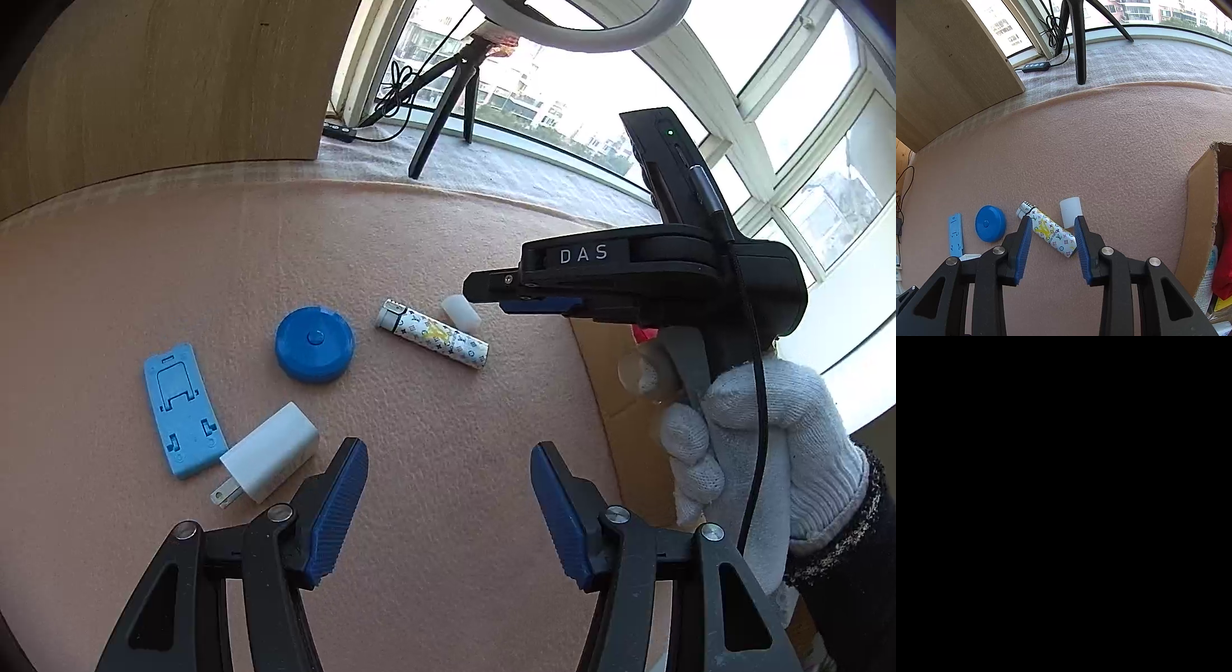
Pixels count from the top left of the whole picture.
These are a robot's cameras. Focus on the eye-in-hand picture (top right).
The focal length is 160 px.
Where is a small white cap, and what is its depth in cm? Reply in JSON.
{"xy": [1071, 211], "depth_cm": 15.8}
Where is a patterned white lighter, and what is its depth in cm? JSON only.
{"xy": [1049, 230], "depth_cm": 16.1}
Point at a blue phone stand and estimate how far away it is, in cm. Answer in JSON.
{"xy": [956, 234], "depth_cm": 22.2}
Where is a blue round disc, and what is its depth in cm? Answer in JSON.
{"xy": [990, 223], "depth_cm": 19.0}
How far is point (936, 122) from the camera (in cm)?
33.6
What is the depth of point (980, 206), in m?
0.224
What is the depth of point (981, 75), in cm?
23.3
